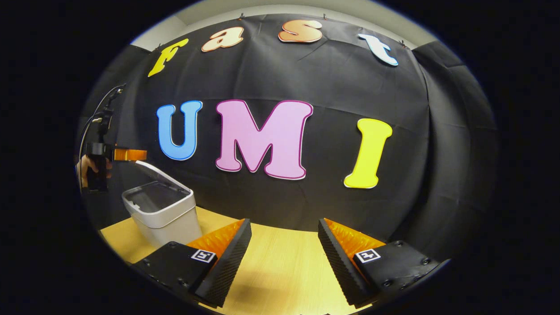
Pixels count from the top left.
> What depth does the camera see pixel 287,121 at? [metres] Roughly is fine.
Roughly 0.44 metres
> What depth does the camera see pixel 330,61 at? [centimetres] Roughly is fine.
Roughly 39 centimetres
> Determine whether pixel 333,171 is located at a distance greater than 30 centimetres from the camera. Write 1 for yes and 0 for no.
1
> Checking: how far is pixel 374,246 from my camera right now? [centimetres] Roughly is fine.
Roughly 7 centimetres
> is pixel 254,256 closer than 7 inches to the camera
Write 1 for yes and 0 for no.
0
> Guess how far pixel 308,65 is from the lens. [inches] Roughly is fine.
Roughly 16 inches
